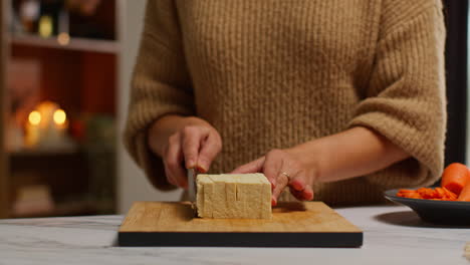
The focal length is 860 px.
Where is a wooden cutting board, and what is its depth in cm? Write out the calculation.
Location: (238, 230)
Opposite edges: (122, 226), (361, 232)
Size in pixels = √((361 - 122)² + (232 - 226)²) = 239 px
Actual size ≈ 29.4 cm
Distance from the camera = focal length · actual size / size in pixels = 860 · 29.4 / 239 = 105.8 cm
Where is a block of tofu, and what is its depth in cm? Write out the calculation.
Location: (233, 196)
Opposite edges: (196, 194), (270, 197)
Size in pixels = √((270 - 196)² + (197 - 194)²) = 74 px
Actual size ≈ 9.8 cm
Distance from the camera = focal length · actual size / size in pixels = 860 · 9.8 / 74 = 113.9 cm
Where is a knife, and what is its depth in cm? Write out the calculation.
Location: (192, 190)
Opposite edges: (191, 169), (194, 215)
Size in pixels = √((194 - 191)² + (215 - 169)²) = 46 px
Actual size ≈ 6.8 cm
Distance from the camera = focal length · actual size / size in pixels = 860 · 6.8 / 46 = 127.1 cm
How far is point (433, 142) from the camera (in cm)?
135.5
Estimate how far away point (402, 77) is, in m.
1.374
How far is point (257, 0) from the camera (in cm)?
148.9
